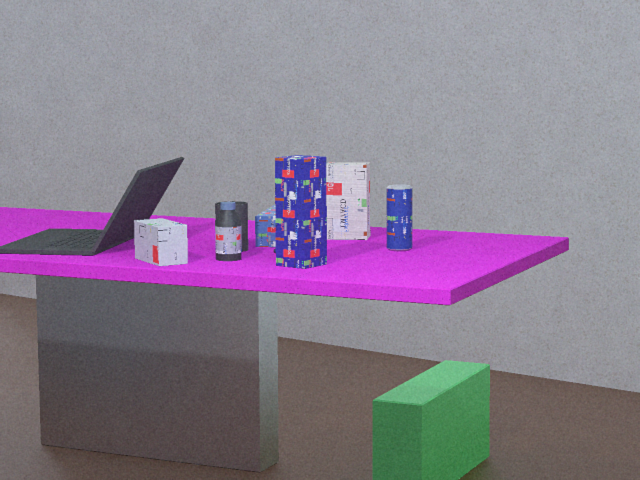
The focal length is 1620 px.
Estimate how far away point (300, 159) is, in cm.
309.4
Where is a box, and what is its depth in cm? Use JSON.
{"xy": [161, 242], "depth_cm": 316.1}
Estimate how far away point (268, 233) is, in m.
3.412
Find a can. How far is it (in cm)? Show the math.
Pixel: (399, 217)
Endpoints: (399, 184), (399, 250)
Span in the image = 250 - 184 = 66 px
Actual span ≈ 13.6 cm
Distance from the camera = focal length × actual span / span in the image = 1620 × 13.6 / 66 = 333.8 cm
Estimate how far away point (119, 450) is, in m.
5.237
